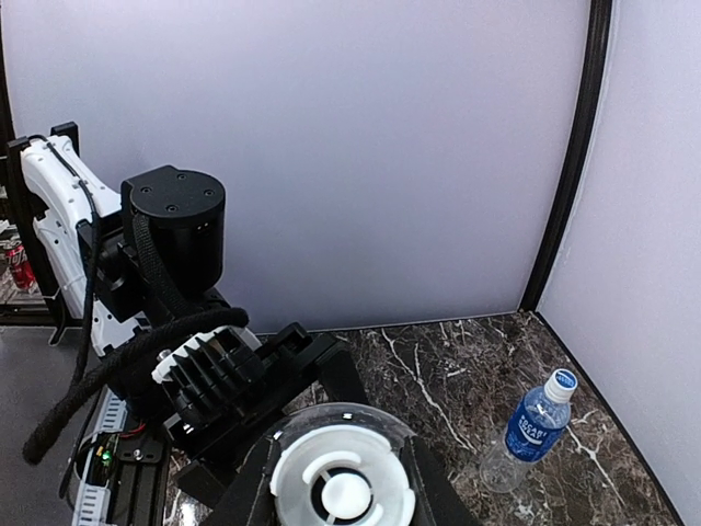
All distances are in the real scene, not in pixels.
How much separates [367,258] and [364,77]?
31.0 centimetres

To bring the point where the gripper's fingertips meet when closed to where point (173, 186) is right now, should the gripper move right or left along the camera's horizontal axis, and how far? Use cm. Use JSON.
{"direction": "left", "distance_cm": 9.9}

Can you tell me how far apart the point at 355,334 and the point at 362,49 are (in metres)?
0.48

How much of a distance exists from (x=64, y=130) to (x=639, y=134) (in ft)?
2.71

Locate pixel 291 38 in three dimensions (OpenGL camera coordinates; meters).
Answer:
(-0.067, 0.316, -0.461)

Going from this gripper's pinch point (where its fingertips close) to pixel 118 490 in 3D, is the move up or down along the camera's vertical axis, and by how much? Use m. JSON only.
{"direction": "down", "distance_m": 0.247}

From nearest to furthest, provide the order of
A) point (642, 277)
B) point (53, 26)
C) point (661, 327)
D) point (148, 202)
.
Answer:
point (148, 202)
point (53, 26)
point (661, 327)
point (642, 277)

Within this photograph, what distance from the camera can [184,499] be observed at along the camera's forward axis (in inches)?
15.10

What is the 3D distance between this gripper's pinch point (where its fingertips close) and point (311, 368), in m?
0.09

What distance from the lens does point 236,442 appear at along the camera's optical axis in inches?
6.50

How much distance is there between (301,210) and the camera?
1.975 ft

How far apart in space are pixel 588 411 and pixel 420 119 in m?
0.57

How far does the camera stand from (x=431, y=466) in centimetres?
7.6

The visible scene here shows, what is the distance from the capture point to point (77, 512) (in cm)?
32.9

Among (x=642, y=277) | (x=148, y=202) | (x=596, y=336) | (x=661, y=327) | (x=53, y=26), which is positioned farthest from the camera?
(x=596, y=336)

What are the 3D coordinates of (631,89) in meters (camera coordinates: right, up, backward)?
(0.494, 0.295, -0.454)

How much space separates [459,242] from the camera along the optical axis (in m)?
0.68

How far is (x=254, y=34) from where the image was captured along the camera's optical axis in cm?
45.0

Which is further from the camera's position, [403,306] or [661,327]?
[403,306]

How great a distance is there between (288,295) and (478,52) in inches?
21.04

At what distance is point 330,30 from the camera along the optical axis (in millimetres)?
462

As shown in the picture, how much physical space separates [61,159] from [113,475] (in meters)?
0.40

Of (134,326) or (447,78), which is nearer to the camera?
(134,326)

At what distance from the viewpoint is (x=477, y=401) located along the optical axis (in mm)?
546

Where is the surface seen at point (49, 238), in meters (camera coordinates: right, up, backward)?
(-0.348, 0.030, -0.356)

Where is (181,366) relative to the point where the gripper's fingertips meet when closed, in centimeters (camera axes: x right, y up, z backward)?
(-5.4, 1.7, -2.3)

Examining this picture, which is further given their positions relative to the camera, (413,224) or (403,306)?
(403,306)
